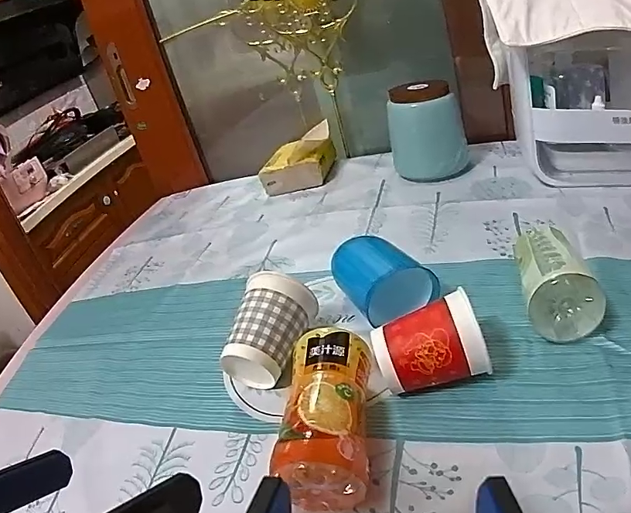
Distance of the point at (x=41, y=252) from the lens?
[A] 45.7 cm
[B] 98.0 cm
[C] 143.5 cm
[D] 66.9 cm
[C] 143.5 cm
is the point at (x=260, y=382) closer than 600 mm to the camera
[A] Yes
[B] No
[A] Yes
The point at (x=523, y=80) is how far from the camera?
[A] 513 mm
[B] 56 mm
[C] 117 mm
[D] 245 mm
[A] 513 mm
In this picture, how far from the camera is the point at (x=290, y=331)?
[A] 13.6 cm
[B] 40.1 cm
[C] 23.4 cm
[B] 40.1 cm
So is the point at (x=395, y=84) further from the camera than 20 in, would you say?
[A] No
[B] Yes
[B] Yes
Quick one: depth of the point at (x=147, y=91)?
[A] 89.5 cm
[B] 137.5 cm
[A] 89.5 cm
